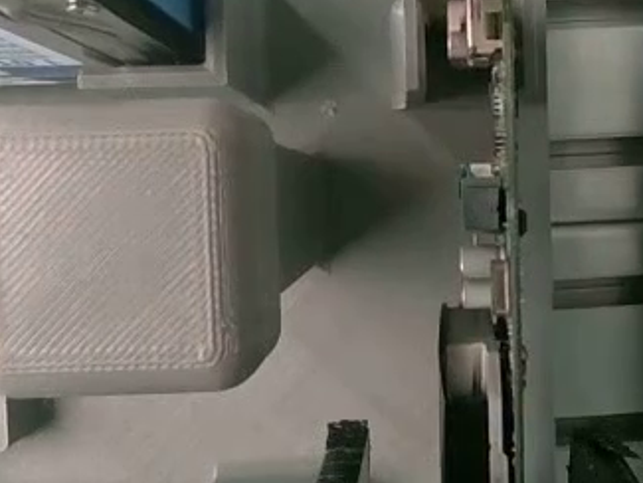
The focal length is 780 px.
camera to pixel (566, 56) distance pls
21.1 cm
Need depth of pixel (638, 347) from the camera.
21.3 cm
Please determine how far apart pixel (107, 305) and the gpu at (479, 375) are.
8.2 cm
